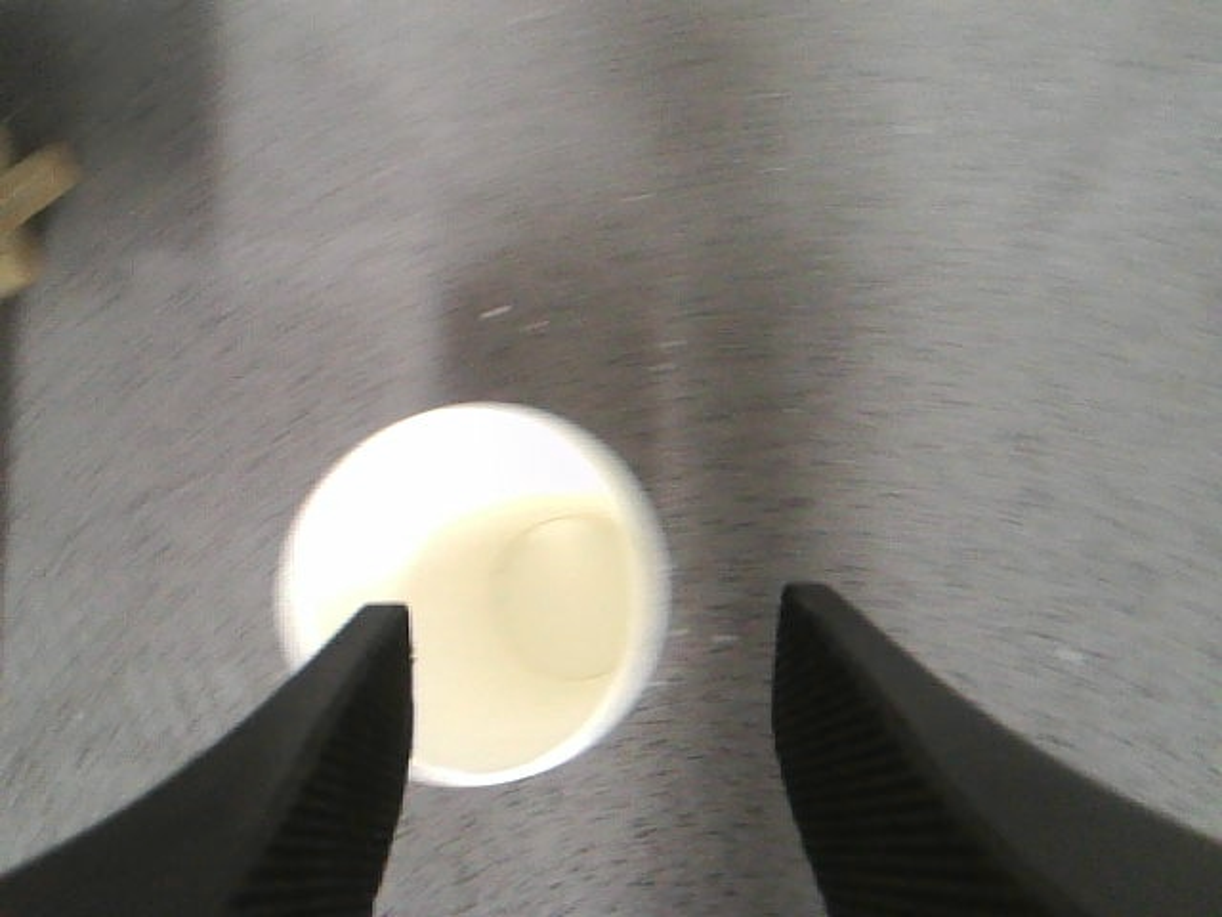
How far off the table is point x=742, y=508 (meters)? 0.000
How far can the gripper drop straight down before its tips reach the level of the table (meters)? 0.222
